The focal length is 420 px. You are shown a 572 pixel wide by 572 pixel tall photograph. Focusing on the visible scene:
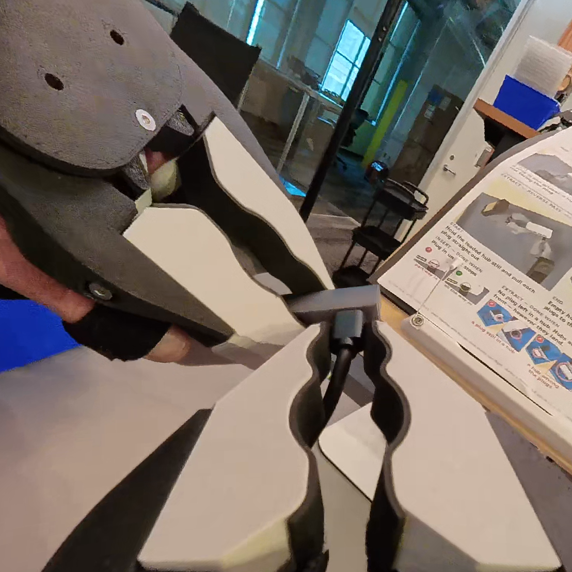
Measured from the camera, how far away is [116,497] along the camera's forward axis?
7.2cm

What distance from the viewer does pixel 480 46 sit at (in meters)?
4.344

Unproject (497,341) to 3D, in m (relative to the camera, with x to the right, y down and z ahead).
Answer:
(0.202, 0.054, 0.366)

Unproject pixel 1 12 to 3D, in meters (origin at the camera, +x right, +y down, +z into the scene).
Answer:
(-0.061, -0.058, 0.119)

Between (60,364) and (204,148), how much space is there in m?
0.342

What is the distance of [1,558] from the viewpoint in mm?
255

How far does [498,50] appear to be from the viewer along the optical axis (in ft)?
11.984

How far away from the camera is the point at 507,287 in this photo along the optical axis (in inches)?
15.73

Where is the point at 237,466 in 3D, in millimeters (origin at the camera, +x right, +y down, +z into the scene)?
(-9, 35, 76)

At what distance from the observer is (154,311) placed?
4.84 inches

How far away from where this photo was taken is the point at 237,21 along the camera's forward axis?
5.869 m

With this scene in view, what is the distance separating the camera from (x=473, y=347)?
0.366 meters

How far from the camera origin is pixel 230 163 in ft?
0.533
